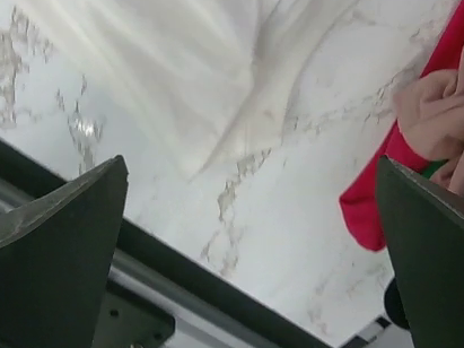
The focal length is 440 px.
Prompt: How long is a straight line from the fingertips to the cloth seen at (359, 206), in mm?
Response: Around 186 millimetres.

